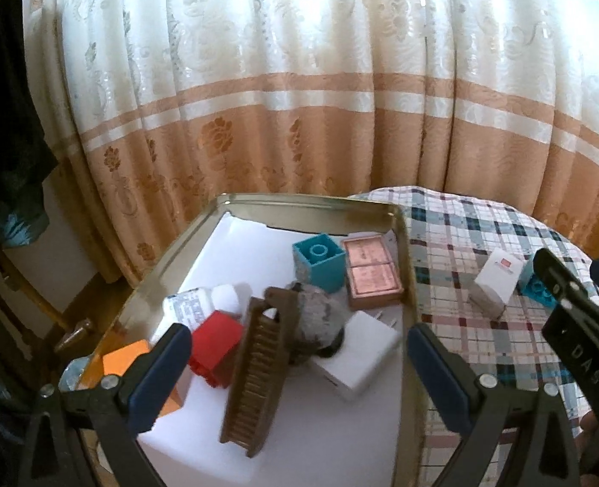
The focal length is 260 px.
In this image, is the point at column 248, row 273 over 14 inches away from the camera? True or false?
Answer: False
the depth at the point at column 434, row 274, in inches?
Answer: 9.5 inches
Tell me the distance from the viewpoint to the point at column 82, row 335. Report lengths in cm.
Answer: 58.1 centimeters
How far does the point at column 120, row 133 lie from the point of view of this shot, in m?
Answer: 0.563 meters
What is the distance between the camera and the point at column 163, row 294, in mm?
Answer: 199 millimeters
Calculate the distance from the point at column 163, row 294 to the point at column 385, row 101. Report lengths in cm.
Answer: 41.5 centimeters
